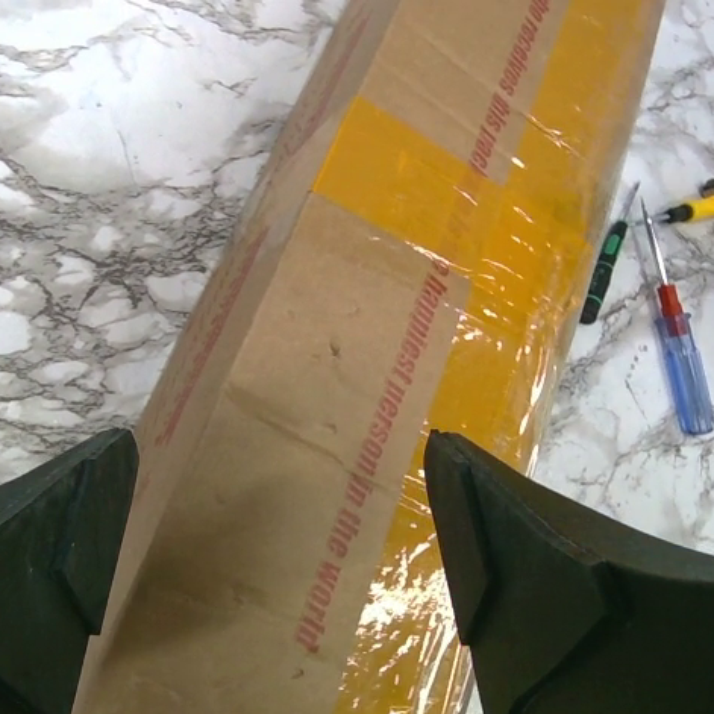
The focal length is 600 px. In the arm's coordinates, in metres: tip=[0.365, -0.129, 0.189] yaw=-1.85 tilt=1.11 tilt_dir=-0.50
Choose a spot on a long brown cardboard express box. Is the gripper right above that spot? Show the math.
Long brown cardboard express box: at (394, 291)
Where the gripper would land: (241, 452)
Offset right in the image ≈ 0.053 m
Offset up in the image ≈ 0.056 m
Image right, in the arm's axes = (cos(yaw), sin(yaw)) = (cos(-1.85), sin(-1.85)) = (-0.276, -0.961)
Image up, in the arm's axes = (-sin(yaw), cos(yaw)) = (0.961, -0.276)
Move = offset right × image right + offset up × image up = 0.053 × (-0.276, -0.961) + 0.056 × (0.961, -0.276) = (0.039, -0.066) m
Target = tip + move = (0.365, -0.129) + (0.039, -0.066) = (0.404, -0.195) m
Distance to move = √(0.039² + (-0.066)²) = 0.077 m
Lined up (within 0.02 m)? 0.077 ≥ 0.02, so no
